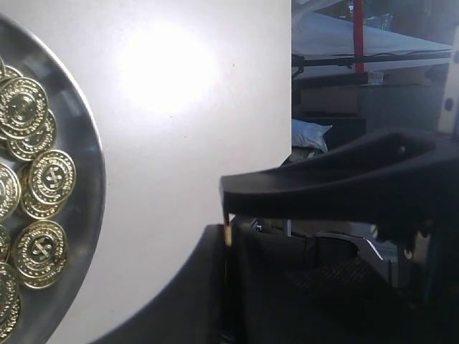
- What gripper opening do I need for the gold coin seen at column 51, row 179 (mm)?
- It's about 31 mm across.
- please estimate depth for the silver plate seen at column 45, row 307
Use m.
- 0.220 m.
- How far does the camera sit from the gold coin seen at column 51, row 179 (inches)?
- 8.6 in from the camera.
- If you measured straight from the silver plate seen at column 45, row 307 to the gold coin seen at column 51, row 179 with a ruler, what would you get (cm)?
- 8.0 cm
